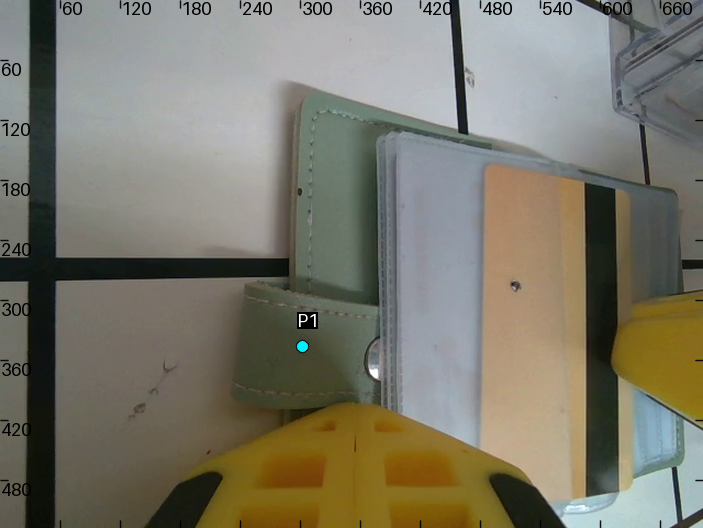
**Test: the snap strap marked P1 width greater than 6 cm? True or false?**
False

